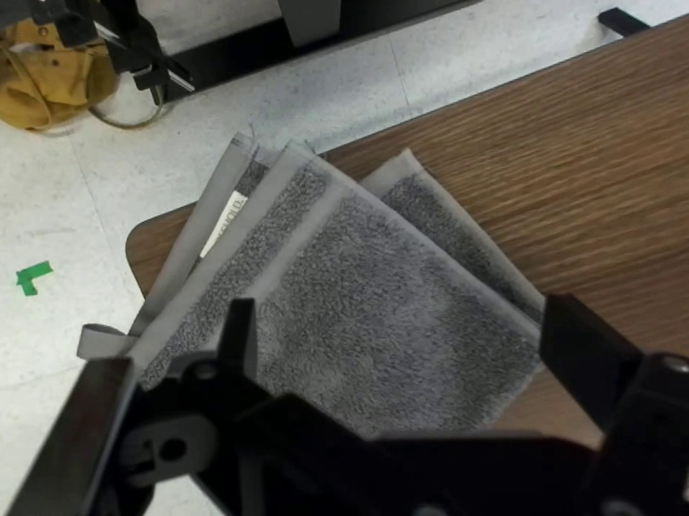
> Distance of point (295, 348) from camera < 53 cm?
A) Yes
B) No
A
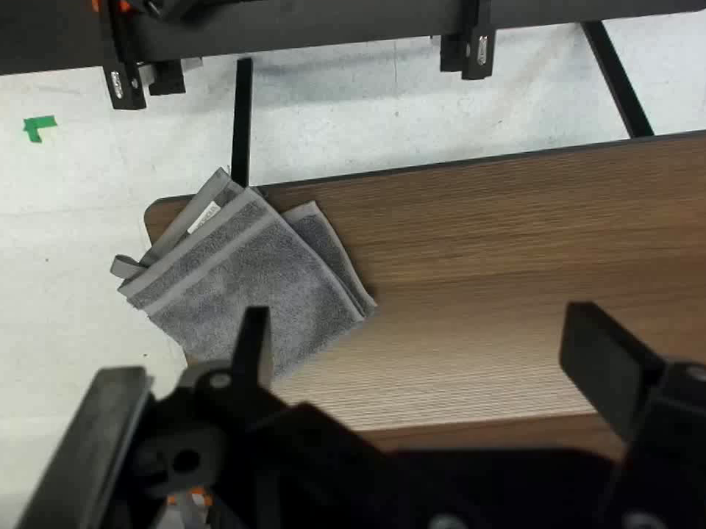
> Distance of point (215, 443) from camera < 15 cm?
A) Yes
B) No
A
